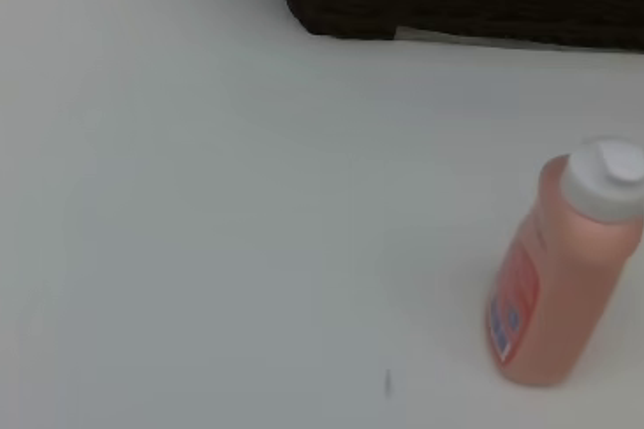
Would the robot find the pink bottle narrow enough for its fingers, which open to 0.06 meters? Yes.
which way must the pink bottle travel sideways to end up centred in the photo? Left.
